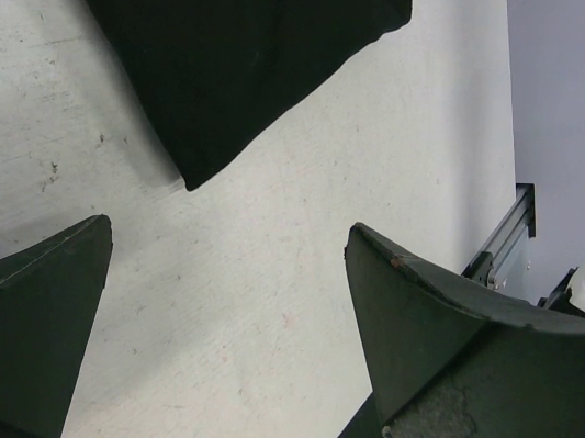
Please report the distance between the fingertips and the cloth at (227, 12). Answer in a sentence. Answer: Distance is 4.1in.
